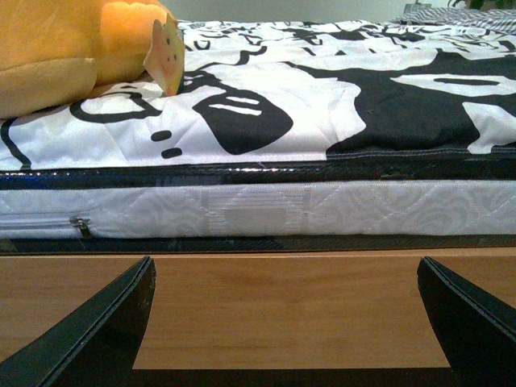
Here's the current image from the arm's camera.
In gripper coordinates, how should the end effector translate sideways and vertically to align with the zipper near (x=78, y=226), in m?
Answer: 0.15 meters to the left, 0.08 meters down
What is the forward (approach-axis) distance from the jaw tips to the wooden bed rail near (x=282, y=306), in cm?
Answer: 11 centimeters
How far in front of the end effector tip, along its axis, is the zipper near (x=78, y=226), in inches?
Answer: 5 inches
